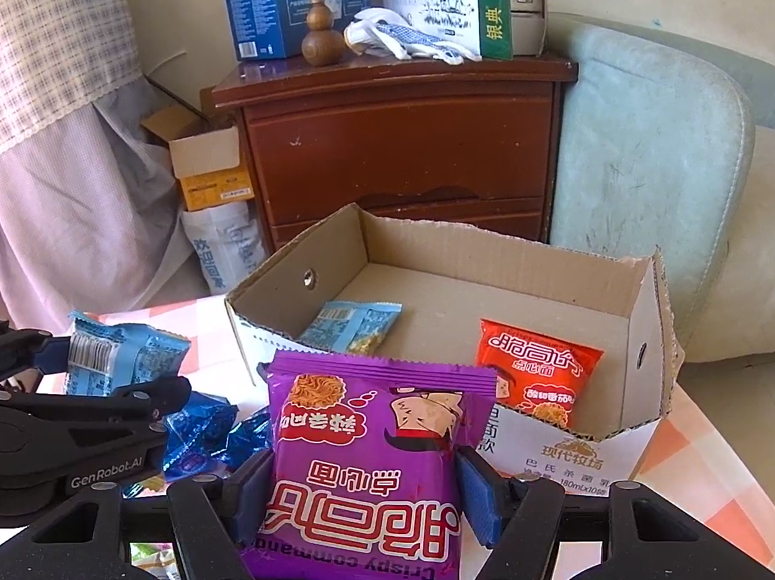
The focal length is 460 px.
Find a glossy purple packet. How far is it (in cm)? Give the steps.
Location: (366, 461)
Edge pixels: (273, 462), (457, 485)
Size in pixels = √((457 - 273)² + (485 - 462)²) = 185 px
True size ≈ 5.1 cm
Depth = focal length · true size / size in pixels = 460 · 5.1 / 185 = 12.7 cm
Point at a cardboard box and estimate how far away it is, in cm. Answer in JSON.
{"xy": [490, 251], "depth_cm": 40.0}
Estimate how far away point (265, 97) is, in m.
0.507
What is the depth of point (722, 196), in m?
0.326
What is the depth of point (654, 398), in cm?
22.5
